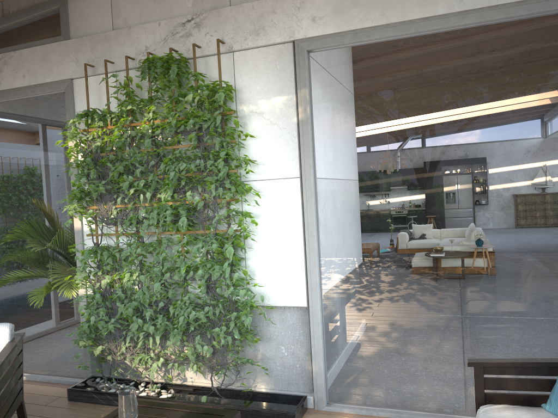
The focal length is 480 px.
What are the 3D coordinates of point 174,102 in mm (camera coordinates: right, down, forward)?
(-791, -803, 3644)

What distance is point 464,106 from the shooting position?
3095mm

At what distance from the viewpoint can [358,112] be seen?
3326 millimetres

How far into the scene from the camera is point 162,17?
149 inches

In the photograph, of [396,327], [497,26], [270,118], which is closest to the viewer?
[497,26]

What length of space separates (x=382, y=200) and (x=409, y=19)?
1192 mm

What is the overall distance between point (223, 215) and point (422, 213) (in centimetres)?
137

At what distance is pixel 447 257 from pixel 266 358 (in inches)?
61.1

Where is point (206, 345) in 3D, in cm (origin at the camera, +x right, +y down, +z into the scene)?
(-53, 100, 354)

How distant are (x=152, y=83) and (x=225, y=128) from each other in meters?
0.77

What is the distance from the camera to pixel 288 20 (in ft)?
11.2

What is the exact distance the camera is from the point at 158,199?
3733 mm

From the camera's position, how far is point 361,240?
3.36 m

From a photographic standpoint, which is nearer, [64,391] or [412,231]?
[412,231]

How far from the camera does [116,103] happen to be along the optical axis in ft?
13.1

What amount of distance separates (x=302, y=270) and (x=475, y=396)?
137cm

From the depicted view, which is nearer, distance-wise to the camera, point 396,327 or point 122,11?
point 396,327

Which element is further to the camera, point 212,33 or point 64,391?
point 64,391

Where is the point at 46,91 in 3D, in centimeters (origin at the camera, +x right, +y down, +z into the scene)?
(-203, -102, 420)

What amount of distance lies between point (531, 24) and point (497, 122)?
0.61 meters

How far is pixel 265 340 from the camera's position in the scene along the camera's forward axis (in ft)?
12.1

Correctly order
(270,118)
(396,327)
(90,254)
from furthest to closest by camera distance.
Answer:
(90,254), (270,118), (396,327)

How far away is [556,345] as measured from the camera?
298cm
